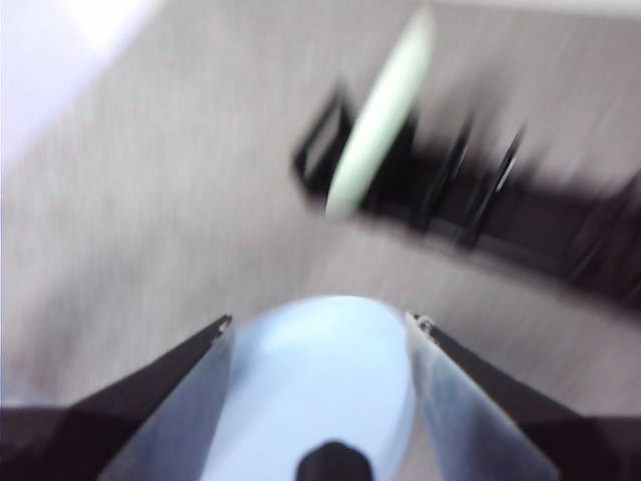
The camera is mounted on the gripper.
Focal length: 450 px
1. Work out how far the point at (457, 409) is from the camera's viewpoint.
A: 0.241 meters B: 0.099 meters C: 0.154 meters
B
2. Figure out whether the point at (596, 177) or the point at (65, 232) is nearer the camera.
A: the point at (596, 177) B: the point at (65, 232)
A
3. Estimate the distance that separates the point at (201, 71) and the point at (596, 177).
A: 1.133 meters B: 0.618 meters C: 2.075 meters D: 0.338 meters
B
4. What's the depth of the point at (92, 381) in this frame?
A: 0.214 meters B: 0.536 meters C: 0.135 meters D: 0.338 meters
B
5. The point at (201, 71) or the point at (471, 254): which one is nearer the camera?
A: the point at (471, 254) B: the point at (201, 71)
A
6. If I'm looking through this camera, how far away is the point at (31, 320)?
A: 0.605 meters B: 0.336 meters
A
